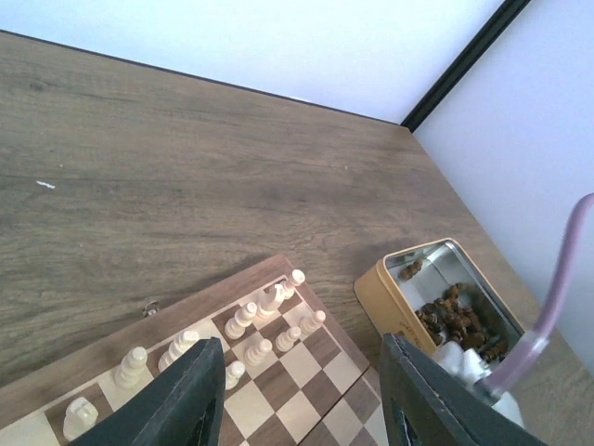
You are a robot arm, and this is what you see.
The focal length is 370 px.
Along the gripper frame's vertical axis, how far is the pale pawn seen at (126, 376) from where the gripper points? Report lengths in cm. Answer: For the arm to point straight at the pale pawn seen at (126, 376), its up/down shift in gripper coordinates is 11.3 cm down.
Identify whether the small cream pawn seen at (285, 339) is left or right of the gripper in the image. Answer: The side of the gripper that the small cream pawn seen at (285, 339) is on is the left.
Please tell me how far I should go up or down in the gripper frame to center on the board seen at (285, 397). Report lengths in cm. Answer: In the tool frame, the vertical correction needed to align with the board seen at (285, 397) is 17.5 cm down.
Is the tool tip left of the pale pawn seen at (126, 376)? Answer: nope
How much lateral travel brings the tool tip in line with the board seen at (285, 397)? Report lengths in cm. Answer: The sideways correction needed to align the end effector with the board seen at (285, 397) is 1.3 cm to the left.
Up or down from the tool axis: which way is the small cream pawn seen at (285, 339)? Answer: In gripper coordinates, the vertical direction toward the small cream pawn seen at (285, 339) is down.
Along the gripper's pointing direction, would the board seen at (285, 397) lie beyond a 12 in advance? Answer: nope
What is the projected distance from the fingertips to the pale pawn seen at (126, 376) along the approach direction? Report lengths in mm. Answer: Only counting the approach direction, the pale pawn seen at (126, 376) is forward of the fingertip plane by 97 mm.
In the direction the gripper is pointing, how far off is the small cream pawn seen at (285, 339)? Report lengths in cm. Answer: Along the tool axis, the small cream pawn seen at (285, 339) sits beyond the tool tip by 16.9 cm.
